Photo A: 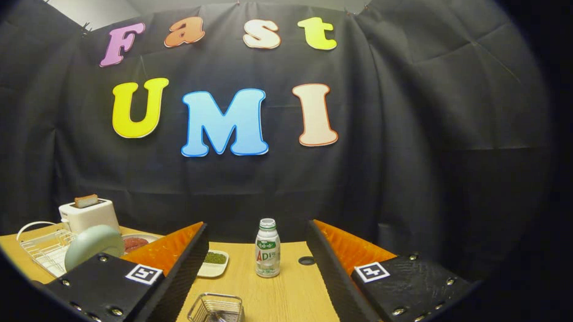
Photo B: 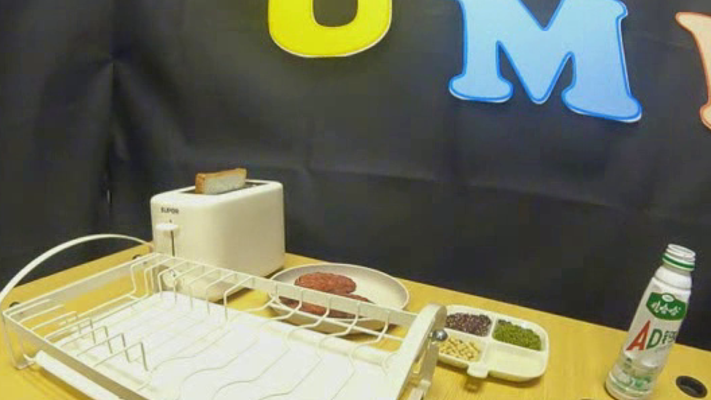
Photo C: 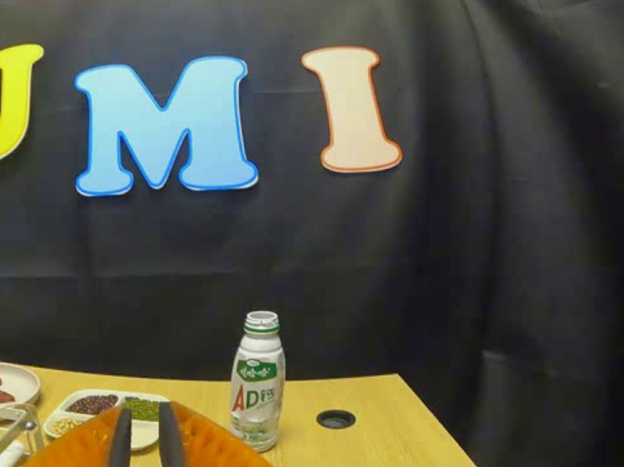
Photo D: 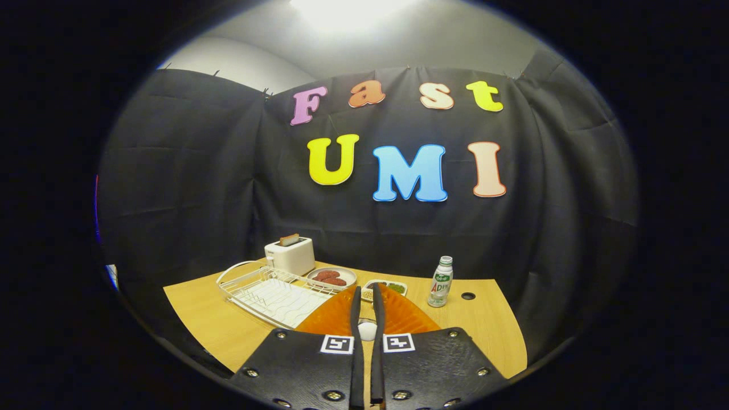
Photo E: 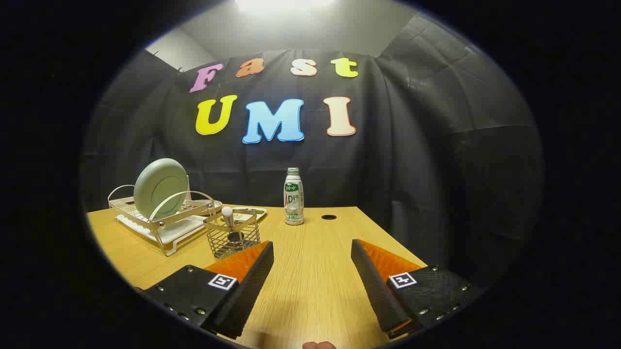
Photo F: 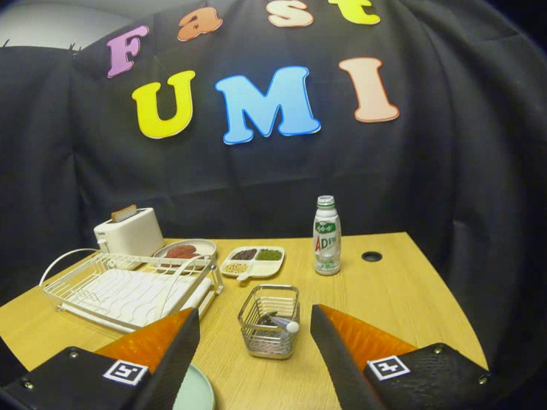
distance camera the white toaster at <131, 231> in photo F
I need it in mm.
635 mm.
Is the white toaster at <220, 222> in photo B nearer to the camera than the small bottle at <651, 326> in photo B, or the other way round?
The small bottle.
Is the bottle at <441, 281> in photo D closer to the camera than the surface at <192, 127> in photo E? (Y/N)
Y.
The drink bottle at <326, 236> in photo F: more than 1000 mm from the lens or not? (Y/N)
N.
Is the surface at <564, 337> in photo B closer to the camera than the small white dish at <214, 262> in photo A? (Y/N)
N.
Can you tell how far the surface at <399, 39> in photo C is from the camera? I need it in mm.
830 mm.
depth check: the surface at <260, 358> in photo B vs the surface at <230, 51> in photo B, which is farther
The surface at <230, 51> in photo B.
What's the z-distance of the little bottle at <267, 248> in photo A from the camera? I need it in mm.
421 mm.
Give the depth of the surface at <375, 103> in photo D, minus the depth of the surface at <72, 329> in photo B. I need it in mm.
414 mm.
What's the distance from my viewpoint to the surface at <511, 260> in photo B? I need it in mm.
762 mm.
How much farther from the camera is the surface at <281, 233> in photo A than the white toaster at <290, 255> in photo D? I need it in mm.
111 mm.
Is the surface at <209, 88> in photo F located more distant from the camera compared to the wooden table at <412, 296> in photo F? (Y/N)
Y.
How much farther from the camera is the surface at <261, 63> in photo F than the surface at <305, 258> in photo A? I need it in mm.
178 mm.
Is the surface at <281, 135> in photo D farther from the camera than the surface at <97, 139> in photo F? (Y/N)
Y.
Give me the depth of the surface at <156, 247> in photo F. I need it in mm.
747 mm.
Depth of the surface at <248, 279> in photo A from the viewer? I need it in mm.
434 mm.
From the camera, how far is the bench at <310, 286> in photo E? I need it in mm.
180 mm.
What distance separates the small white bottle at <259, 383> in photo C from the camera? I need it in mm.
432 mm.
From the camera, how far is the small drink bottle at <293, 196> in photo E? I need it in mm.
468 mm.
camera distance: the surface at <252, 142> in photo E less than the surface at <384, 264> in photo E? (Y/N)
N.
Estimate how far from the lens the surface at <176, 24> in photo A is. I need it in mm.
682 mm.
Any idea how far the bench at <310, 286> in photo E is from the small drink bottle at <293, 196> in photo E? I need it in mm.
317 mm.
